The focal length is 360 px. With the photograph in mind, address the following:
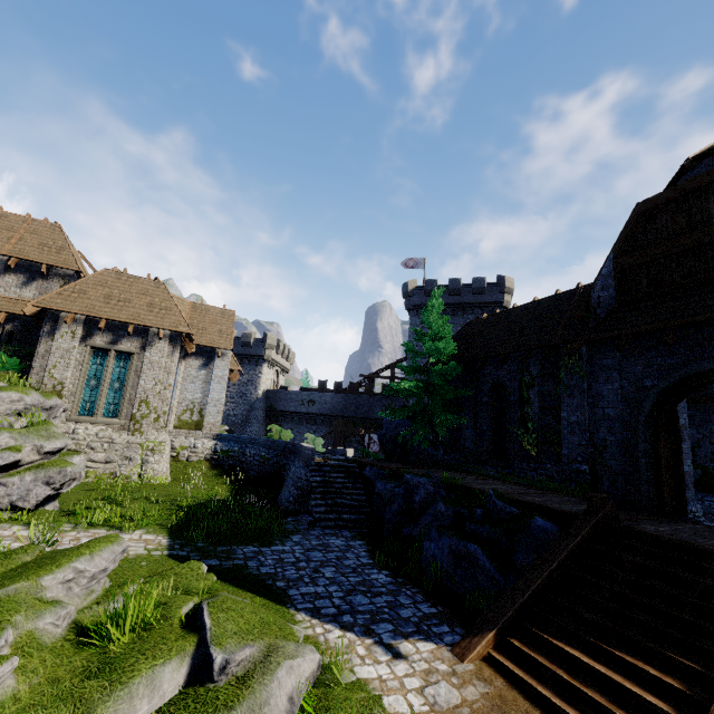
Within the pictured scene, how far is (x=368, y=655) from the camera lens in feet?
19.2

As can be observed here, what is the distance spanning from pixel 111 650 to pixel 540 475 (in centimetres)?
1519

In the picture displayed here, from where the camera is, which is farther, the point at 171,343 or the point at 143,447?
the point at 171,343

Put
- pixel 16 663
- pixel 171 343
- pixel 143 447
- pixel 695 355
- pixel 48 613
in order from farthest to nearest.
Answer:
1. pixel 171 343
2. pixel 143 447
3. pixel 695 355
4. pixel 48 613
5. pixel 16 663

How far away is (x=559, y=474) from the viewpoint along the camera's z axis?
14.5m

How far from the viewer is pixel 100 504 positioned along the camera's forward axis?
41.8 ft

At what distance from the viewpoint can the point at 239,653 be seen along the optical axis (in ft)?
16.3

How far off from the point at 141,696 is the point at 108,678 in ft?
1.49

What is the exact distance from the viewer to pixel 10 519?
10.5 metres

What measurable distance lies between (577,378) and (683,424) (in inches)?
140

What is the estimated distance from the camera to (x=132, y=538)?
981 cm

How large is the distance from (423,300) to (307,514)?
98.8ft

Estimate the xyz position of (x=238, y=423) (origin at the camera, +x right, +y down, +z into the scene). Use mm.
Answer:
(-14290, 7984, 42938)

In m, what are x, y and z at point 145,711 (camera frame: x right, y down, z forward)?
(-2.51, 4.21, 4.24)

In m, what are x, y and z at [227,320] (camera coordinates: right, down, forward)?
(-9.04, -2.52, 24.83)

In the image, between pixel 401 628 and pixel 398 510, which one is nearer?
pixel 401 628

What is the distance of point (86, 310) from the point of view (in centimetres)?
1778

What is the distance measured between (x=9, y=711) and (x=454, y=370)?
17502mm

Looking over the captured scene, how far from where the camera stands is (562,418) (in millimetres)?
14820

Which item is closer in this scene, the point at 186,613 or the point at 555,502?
the point at 186,613

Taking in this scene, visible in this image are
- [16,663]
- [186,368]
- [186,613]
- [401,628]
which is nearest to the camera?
[16,663]

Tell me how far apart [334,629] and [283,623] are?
1.02m

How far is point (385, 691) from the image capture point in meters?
5.10
